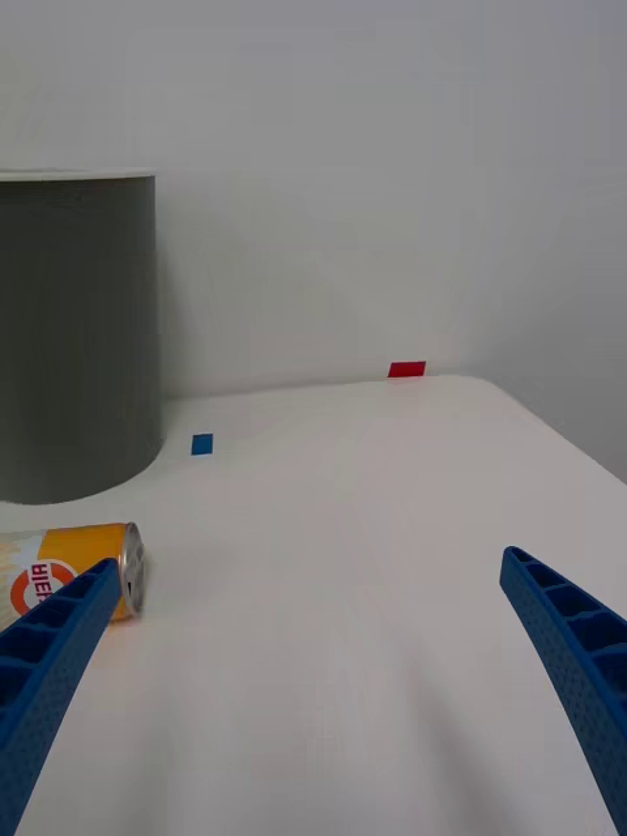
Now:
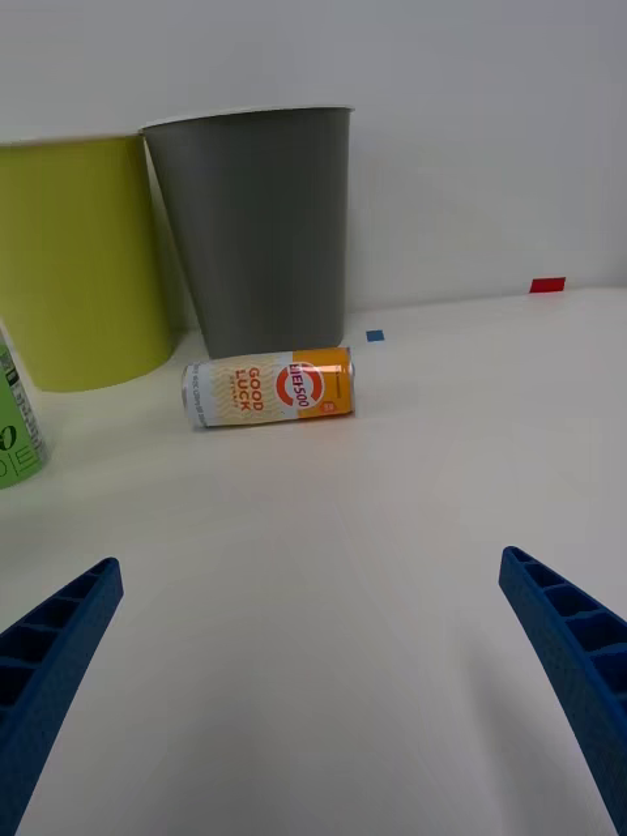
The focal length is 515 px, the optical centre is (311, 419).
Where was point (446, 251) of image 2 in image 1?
[293, 332]
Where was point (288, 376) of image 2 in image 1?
[28, 584]
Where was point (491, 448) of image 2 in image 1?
[314, 692]
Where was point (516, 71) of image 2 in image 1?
[368, 138]
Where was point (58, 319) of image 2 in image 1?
out of view
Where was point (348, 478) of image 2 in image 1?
[95, 779]
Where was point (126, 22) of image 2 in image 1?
out of view
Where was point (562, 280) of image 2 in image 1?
[422, 364]
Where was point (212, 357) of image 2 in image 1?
out of view
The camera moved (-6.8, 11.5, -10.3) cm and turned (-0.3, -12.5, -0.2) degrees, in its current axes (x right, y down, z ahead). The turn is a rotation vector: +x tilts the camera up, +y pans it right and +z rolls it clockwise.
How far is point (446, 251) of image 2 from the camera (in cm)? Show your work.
In image 1: (293, 332)
Lens distortion: small
Corrected for the turn = (293, 332) rotated by (0.3, 12.5, 0.2) degrees = (407, 328)
Parallax in y = 328 − 251 = 77 px
Pixels from centre = 328 − 419 = -91 px
Depth = (focal length × move down − pixels from centre × move ahead) / parallax = (515 × 11.5 − (-91) × (-10.3)) / 77 = (5922.5 − 937.3) / 77 = 4985.2 / 77 = 64.7 cm
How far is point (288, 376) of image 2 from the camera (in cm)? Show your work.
In image 1: (28, 584)
Lens distortion: small
Corrected for the turn = (28, 584) rotated by (0.3, 12.5, 0.2) degrees = (160, 566)
Parallax in y = 566 − 376 = 190 px
Pixels from centre = 566 − 419 = 147 px
Depth = (focal length × move down − pixels from centre × move ahead) / parallax = (515 × 11.5 − 147 × (-10.3)) / 190 = (5922.5 − (-1514.1)) / 190 = 7436.6 / 190 = 39.1 cm
